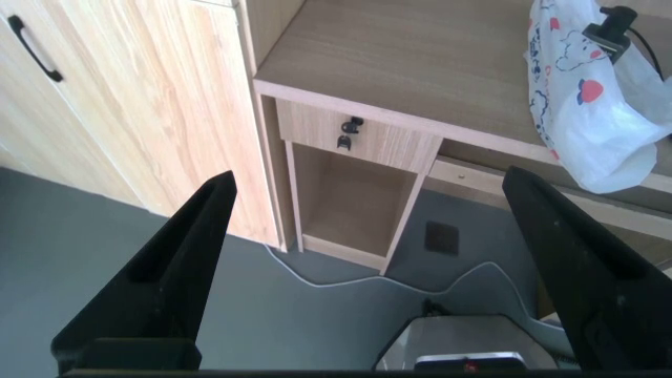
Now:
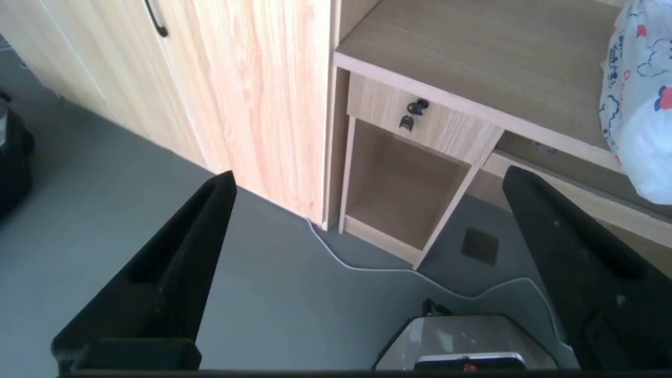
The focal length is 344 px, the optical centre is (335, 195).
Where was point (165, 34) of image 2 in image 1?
[59, 78]
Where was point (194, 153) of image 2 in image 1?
[128, 195]
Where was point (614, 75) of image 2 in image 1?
[537, 69]
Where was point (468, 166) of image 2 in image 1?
[415, 175]
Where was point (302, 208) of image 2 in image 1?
[256, 235]
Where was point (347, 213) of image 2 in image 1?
[303, 233]
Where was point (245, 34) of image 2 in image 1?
[151, 70]
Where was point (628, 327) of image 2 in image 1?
on the gripper
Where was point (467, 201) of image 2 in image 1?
[421, 199]
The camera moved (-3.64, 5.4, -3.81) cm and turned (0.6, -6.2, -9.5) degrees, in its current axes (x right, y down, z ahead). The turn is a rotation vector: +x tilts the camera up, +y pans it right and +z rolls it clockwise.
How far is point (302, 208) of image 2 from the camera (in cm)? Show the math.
Same point in image 1: (256, 235)
Lens distortion: small
Without the rotation = (256, 235) rotated by (-0.6, 6.2, 9.5) degrees = (288, 228)
Disparity in y = 228 - 208 = 20 px
Pixels from centre = 228 - 195 = 33 px
Depth = (focal length · move down - pixels from centre · move ahead) / disparity = (344 · 5.4 - 33 · (-3.81)) / 20 = (1857.6 - (-125.73)) / 20 = 1983.33 / 20 = 99.2 cm
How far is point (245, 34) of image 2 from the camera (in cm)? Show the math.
Same point in image 1: (151, 70)
Lens distortion: small
Without the rotation = (151, 70) rotated by (-0.6, 6.2, 9.5) degrees = (218, 56)
Disparity in x = 218 - 245 = -27 px
Pixels from centre = 218 - 335 = -117 px
Depth = (focal length · move right - pixels from centre · move ahead) / disparity = (344 · (-3.64) - (-117) · (-3.81)) / (-27) = (-1252.16 - 445.77) / (-27) = -1697.93 / (-27) = 62.9 cm
